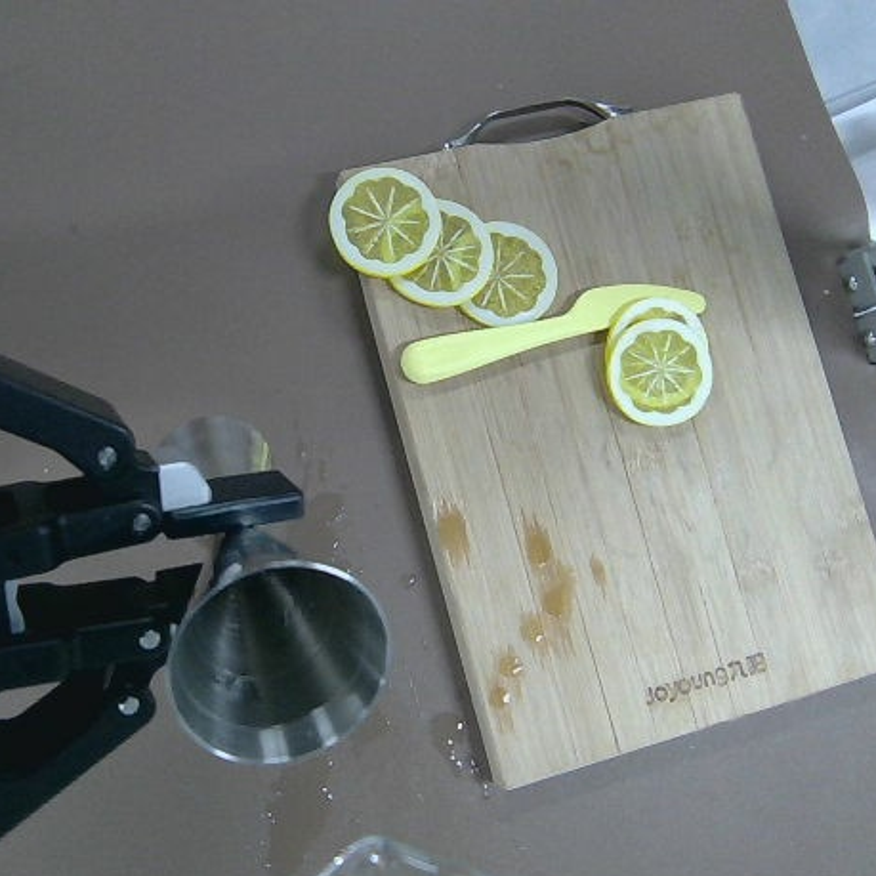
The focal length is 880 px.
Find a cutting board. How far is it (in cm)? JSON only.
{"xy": [649, 586], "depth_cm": 46.1}
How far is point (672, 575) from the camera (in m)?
0.46
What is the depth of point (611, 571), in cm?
45.9
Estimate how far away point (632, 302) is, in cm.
46.8
